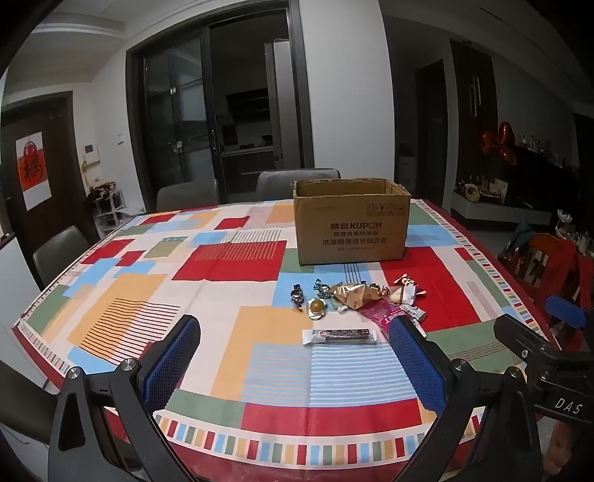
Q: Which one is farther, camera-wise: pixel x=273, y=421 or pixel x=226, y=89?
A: Pixel x=226, y=89.
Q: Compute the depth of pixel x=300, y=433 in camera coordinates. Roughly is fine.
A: About 197 millimetres.
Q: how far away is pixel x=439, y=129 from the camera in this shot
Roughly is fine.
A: About 2299 millimetres.
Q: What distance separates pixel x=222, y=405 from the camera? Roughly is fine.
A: About 230 millimetres.
